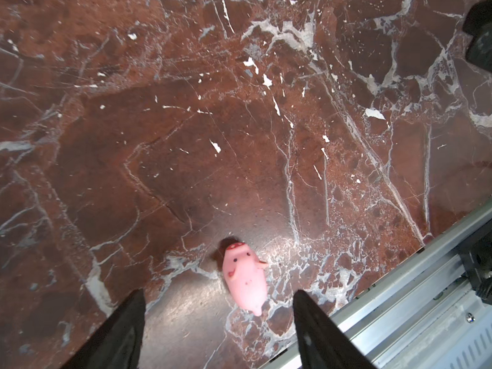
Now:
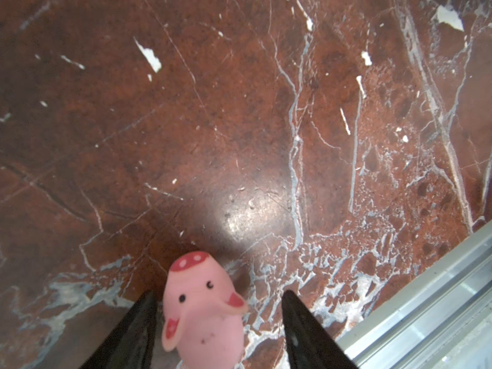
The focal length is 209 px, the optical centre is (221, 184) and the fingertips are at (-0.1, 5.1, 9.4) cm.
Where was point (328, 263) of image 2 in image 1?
[317, 258]
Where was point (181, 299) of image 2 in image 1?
[234, 260]
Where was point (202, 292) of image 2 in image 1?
[245, 257]
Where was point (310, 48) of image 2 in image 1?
[293, 136]
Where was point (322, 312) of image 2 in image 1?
[317, 293]
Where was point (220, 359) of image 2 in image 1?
[255, 295]
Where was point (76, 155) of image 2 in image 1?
[182, 191]
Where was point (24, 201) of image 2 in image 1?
[159, 213]
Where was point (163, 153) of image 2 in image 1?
[221, 190]
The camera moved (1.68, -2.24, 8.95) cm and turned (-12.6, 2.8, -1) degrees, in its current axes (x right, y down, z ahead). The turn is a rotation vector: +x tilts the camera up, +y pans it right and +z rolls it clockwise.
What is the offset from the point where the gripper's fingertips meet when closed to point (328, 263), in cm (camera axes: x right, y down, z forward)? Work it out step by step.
Match in image 1: (317, 258)
Lens distortion: small
With the camera's turn undone = (317, 258) rotated by (12.6, -2.8, 1) degrees = (300, 210)
Parallax in y = 210 - 263 = -53 px
Pixels from centre = 210 - 184 = 26 px
Depth = (focal length * move down - pixels from centre * move ahead) / parallax = (209 * (-2.24) - 26 * 8.95) / (-53) = (-468.16 - 232.7) / (-53) = -700.86 / (-53) = 13.2 cm
Right of the camera ≈ 6.8 cm
Down from the camera ≈ 4.7 cm
Offset = (right, down, depth) - fingertips = (6.8, 4.7, 13.2) - (-0.1, 5.1, 9.4) = (6.9, -0.4, 3.8) cm
Would closing now pinch that exact spot? no
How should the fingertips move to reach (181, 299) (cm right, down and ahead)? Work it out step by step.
Match in image 1: (234, 260)
Lens distortion: small
With the camera's turn undone = (234, 260) rotated by (12.6, -2.8, 1) degrees = (222, 211)
Parallax in y = 211 - 299 = -88 px
Pixels from centre = 211 - 184 = 27 px
Depth = (focal length * move down - pixels from centre * move ahead) / parallax = (209 * (-2.24) - 27 * 8.95) / (-88) = (-468.16 - 241.65) / (-88) = -709.81 / (-88) = 8.1 cm
Right of the camera ≈ -1.5 cm
Down from the camera ≈ 4.2 cm
Offset = (right, down, depth) - fingertips = (-1.5, 4.2, 8.1) - (-0.1, 5.1, 9.4) = (-1.4, -0.9, -1.3) cm
Would closing now pinch that exact spot? maybe
